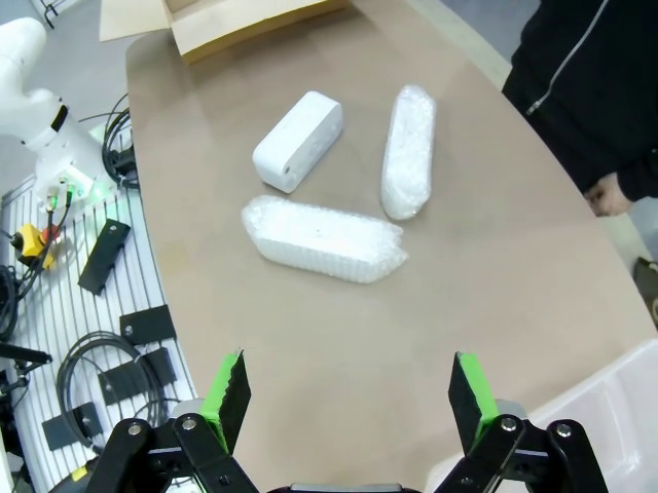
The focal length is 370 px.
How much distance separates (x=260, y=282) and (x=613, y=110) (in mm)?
606

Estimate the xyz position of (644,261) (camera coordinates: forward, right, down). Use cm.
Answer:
(129.6, 147.5, 3.4)

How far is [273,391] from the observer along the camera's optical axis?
40.5 cm

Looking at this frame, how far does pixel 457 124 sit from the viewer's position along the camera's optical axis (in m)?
0.52

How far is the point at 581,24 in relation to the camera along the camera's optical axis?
1.350 ft

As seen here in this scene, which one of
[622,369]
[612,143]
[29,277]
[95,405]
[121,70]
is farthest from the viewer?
[121,70]

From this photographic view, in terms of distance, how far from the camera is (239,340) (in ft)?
1.41

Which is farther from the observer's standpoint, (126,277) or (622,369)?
(126,277)

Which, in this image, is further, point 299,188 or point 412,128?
point 299,188

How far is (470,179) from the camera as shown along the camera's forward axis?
1.594 ft

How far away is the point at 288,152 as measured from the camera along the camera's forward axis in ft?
1.43

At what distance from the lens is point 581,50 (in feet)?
1.43

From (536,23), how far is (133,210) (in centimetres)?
85.8

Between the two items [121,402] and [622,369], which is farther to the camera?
[121,402]

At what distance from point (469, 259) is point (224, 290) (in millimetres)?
310

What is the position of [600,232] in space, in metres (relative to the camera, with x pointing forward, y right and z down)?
(0.442, 0.397, -0.031)

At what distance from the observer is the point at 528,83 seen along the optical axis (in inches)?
22.93

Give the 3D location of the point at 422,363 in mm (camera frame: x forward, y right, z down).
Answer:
(405, 106, 125)

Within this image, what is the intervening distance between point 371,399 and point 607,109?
0.57 metres

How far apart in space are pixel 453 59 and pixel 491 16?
191.1cm

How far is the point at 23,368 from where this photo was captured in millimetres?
504

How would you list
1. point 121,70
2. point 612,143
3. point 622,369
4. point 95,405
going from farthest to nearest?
1. point 121,70
2. point 95,405
3. point 612,143
4. point 622,369

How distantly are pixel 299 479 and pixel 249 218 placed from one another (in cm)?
29.9
